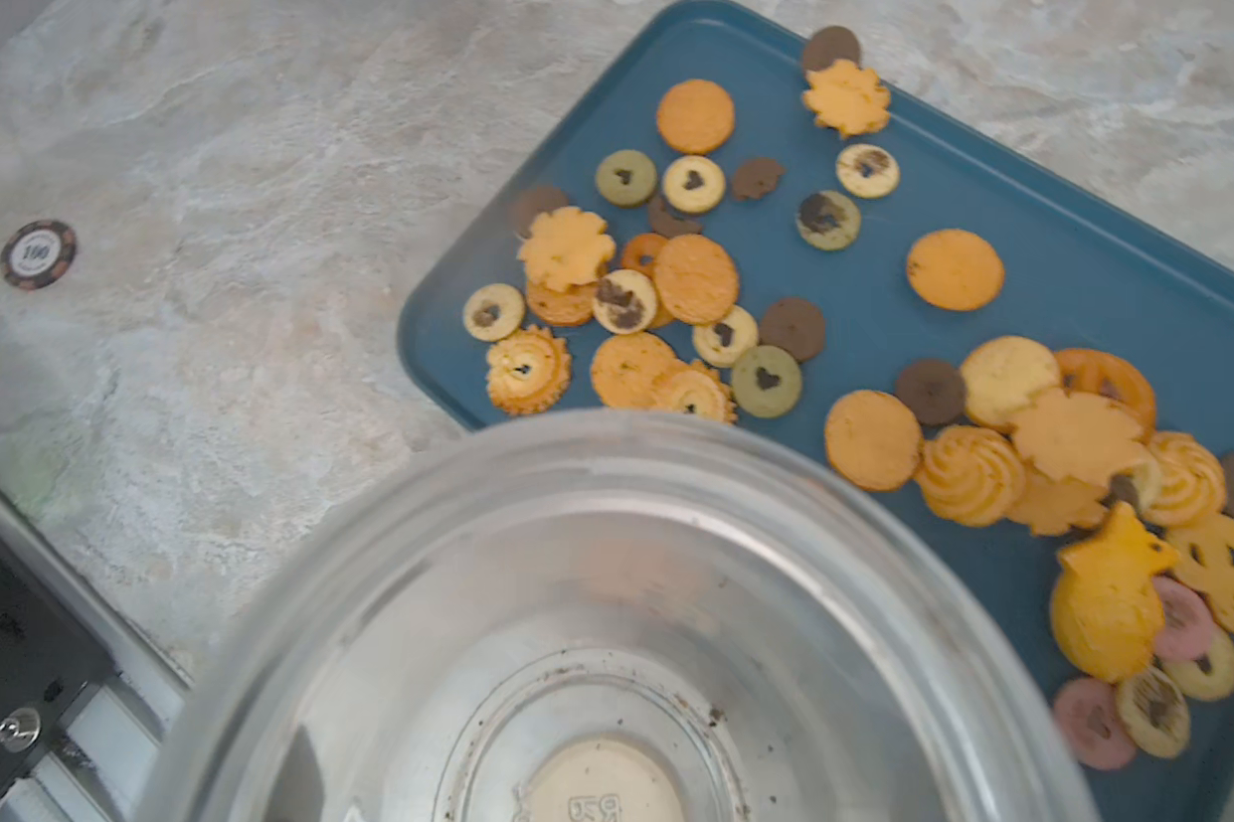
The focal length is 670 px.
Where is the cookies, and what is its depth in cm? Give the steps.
Location: (1073, 437)
Edge pixels: (1072, 479), (1091, 394)
Apparent size = sqrt((1091 - 1072)^2 + (479 - 394)^2) = 87 px
True size: about 3.6 cm
Distance from the camera = focal length * true size / apparent size = 670 * 3.6 / 87 = 27.7 cm
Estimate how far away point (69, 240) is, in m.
0.374
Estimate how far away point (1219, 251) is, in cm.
32.8
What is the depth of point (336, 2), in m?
0.419
